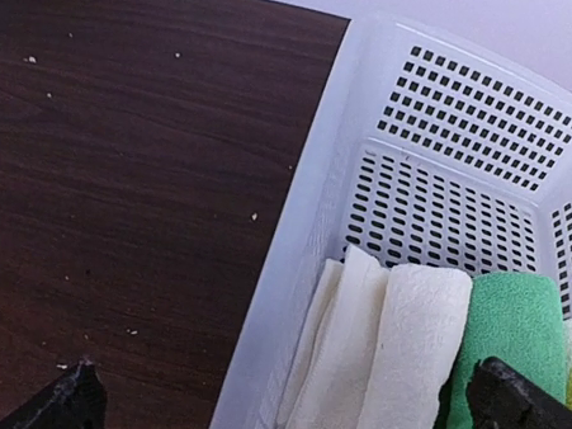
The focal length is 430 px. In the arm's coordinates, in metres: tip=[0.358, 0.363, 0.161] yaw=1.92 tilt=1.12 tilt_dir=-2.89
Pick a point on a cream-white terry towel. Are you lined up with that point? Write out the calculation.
Cream-white terry towel: at (327, 409)
Spot straight below the gripper: (262, 413)
Offset right in the image: about 0.043 m
Offset up in the image: about 0.010 m
Image right, in the arm's axes = (cos(yaw), sin(yaw)) = (cos(1.92), sin(1.92)) = (-0.342, 0.940)
Image up, in the arm's axes = (-sin(yaw), cos(yaw)) = (-0.940, -0.342)
Move = offset right * image right + offset up * image up = 0.043 * (-0.342, 0.940) + 0.010 * (-0.940, -0.342) = (-0.024, 0.037) m
New position = tip + move = (0.358, 0.363) + (-0.024, 0.037) = (0.334, 0.400) m
Length of the move = sqrt((-0.024)^2 + 0.037^2) = 0.044 m
Lined up (within 0.02 m)? 0.044 >= 0.02, so no
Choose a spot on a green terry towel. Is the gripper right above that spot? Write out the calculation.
Green terry towel: at (516, 314)
Spot straight below the gripper: (262, 413)
Offset right in the image: about 0.147 m
Offset up in the image: about 0.048 m
Image right, in the arm's axes = (cos(yaw), sin(yaw)) = (cos(1.92), sin(1.92)) = (-0.342, 0.940)
Image up, in the arm's axes = (-sin(yaw), cos(yaw)) = (-0.940, -0.342)
Move = offset right * image right + offset up * image up = 0.147 * (-0.342, 0.940) + 0.048 * (-0.940, -0.342) = (-0.095, 0.122) m
New position = tip + move = (0.358, 0.363) + (-0.095, 0.122) = (0.263, 0.485) m
Length of the move = sqrt((-0.095)^2 + 0.122^2) = 0.155 m
Lined up (within 0.02 m)? 0.155 >= 0.02, so no
